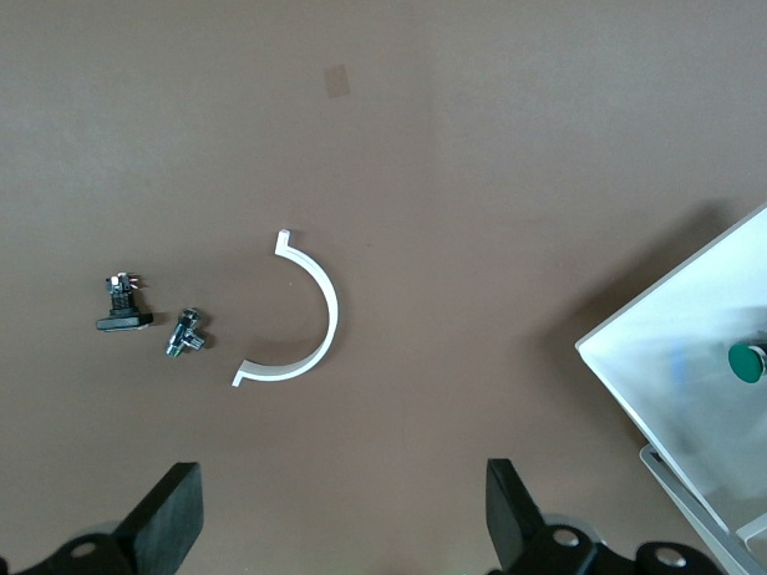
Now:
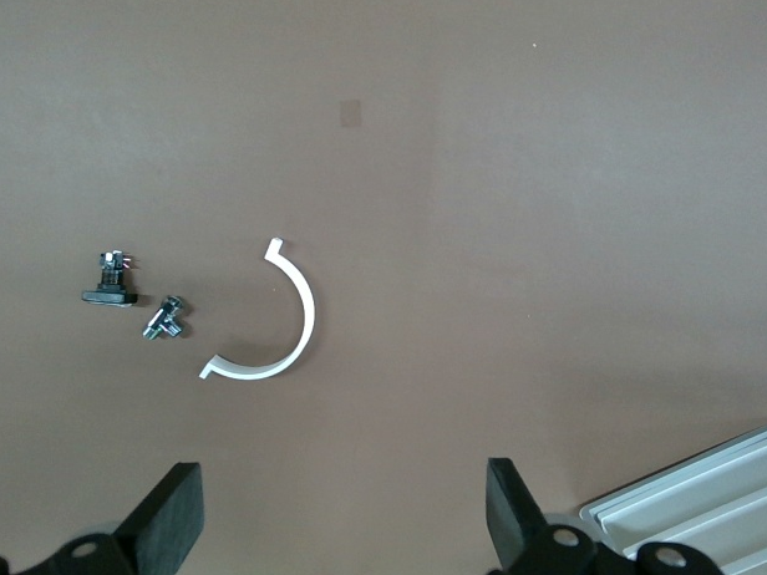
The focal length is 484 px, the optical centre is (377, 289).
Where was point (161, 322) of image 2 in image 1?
[182, 338]
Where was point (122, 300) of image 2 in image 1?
[138, 322]
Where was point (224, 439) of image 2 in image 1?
[269, 442]
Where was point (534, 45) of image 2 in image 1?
out of view
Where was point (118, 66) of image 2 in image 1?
[79, 76]
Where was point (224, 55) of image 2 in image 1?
[189, 42]
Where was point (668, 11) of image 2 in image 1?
out of view
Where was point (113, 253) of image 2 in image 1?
[118, 276]
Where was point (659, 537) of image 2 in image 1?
[729, 465]
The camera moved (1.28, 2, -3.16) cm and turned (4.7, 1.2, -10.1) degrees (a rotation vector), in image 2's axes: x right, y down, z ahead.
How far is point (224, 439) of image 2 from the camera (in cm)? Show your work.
Same point in image 1: (269, 442)
Lens distortion: small
Corrected for the turn = (269, 442) rotated by (-4.7, -1.2, 10.1) degrees = (225, 464)
Disparity in y = 464 - 439 = 25 px
Pixels from centre = 464 - 289 = 175 px
Depth = (focal length * move down - pixels from centre * move ahead) / disparity = (484 * 2 - 175 * (-3.16)) / 25 = (968 - (-553)) / 25 = 1521 / 25 = 60.8 cm
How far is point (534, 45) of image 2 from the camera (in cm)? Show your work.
Same point in image 1: out of view, so can't triangulate
Depth: about 52.6 cm
